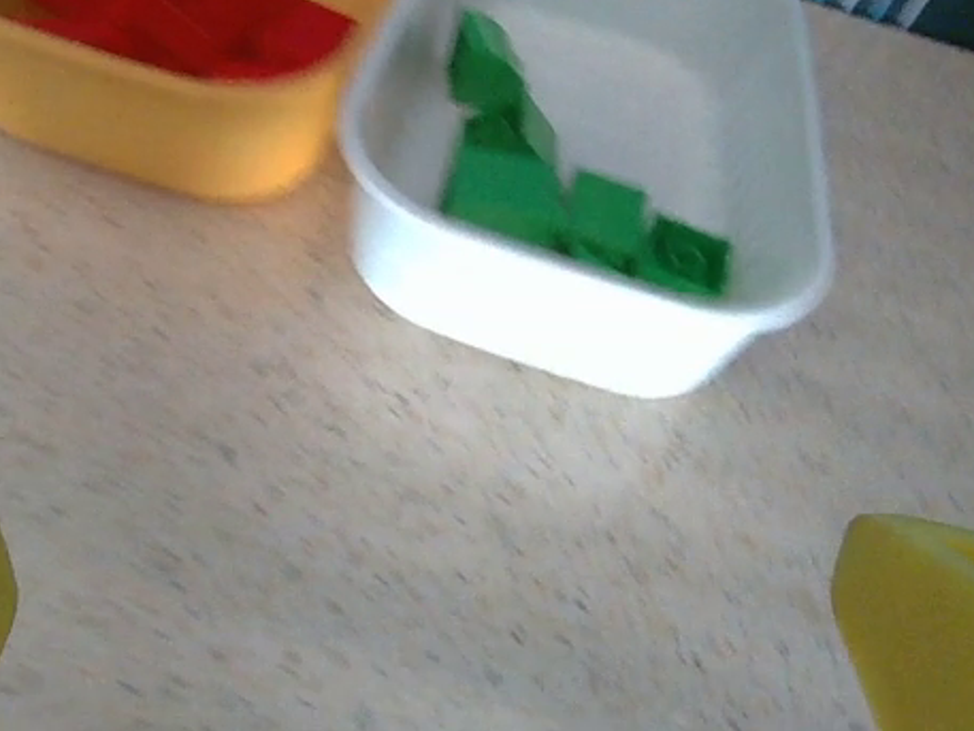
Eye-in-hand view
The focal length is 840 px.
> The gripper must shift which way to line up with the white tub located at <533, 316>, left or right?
right
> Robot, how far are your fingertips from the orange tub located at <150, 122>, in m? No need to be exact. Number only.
0.22
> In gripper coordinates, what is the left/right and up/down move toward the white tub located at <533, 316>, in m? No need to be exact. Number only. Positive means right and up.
[0.04, -0.06]
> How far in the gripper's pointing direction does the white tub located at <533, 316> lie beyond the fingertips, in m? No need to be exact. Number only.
0.15
